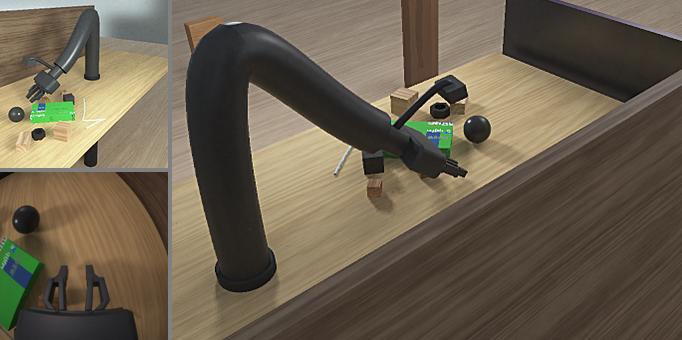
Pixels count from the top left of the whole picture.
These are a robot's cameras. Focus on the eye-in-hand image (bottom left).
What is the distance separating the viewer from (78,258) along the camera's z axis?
17.6 centimetres

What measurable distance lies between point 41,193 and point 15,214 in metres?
0.124

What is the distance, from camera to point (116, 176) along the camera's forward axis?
0.840ft

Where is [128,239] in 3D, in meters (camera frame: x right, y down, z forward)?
(0.098, -0.035, 0.196)

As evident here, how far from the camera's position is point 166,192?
19.6cm

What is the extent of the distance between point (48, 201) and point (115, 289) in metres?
0.249

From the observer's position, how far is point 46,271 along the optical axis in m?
0.165

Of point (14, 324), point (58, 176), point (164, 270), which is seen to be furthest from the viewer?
point (58, 176)

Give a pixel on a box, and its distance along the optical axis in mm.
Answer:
[9, 282], 124 mm

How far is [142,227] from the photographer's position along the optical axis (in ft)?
0.689

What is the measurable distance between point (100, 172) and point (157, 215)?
0.906ft

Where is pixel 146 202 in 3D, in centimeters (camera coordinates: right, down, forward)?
(27.0, -23.1, 30.9)

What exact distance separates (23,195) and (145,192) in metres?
0.456

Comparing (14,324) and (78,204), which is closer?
(14,324)

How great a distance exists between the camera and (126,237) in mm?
197

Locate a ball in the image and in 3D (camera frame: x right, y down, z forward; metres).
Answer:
[25, 219], at (-0.096, -0.060, 0.131)

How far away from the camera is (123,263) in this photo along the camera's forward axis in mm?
183

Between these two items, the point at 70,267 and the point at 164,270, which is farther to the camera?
the point at 164,270

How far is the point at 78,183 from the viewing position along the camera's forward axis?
0.223 meters
